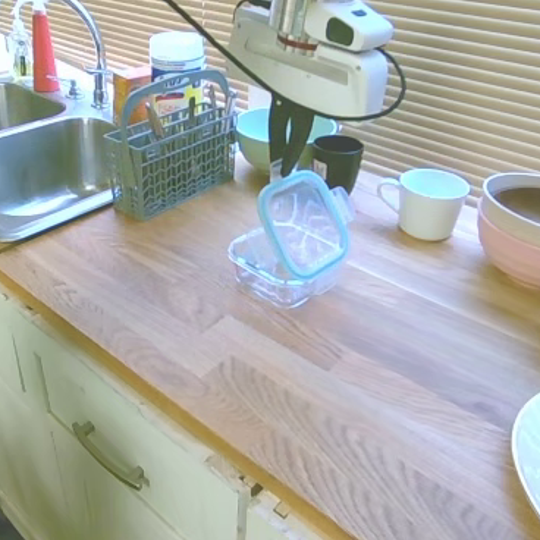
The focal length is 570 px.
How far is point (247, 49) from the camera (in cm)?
65.9
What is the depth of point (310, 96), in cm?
61.9
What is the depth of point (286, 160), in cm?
68.3
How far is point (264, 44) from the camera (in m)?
0.642
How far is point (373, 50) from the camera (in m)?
0.566
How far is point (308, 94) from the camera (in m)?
0.620
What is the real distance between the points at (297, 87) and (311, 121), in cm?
4.9
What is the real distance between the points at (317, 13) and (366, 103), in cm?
10.0
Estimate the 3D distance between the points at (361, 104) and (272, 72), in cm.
12.0
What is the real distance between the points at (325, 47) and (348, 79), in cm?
4.1
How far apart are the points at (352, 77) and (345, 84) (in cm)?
1.2
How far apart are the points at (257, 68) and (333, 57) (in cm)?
10.6
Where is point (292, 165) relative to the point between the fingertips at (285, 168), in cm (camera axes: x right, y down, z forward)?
0.8, -0.3, -1.1
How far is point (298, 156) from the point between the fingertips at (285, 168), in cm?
2.4
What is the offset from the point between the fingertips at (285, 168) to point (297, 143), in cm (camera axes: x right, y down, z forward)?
0.9, -2.6, -3.8
